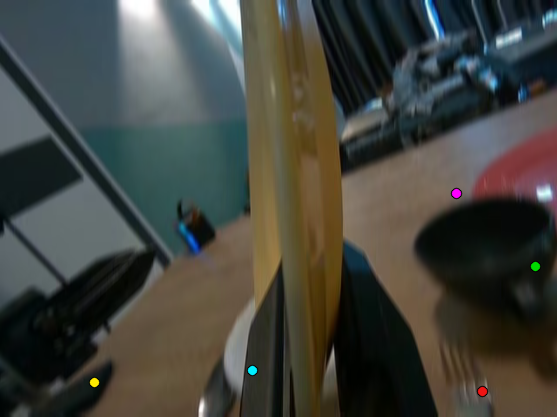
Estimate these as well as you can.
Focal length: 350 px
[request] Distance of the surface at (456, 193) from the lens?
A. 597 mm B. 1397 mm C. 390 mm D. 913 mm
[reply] C
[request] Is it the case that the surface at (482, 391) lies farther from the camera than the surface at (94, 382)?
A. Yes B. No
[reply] B
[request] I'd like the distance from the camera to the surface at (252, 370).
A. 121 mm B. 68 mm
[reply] B
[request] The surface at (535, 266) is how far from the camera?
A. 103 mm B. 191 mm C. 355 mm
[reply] B
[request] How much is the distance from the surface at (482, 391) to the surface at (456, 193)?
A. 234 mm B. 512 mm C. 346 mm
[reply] A
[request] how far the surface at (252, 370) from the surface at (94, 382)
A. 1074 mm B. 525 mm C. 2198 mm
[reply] B
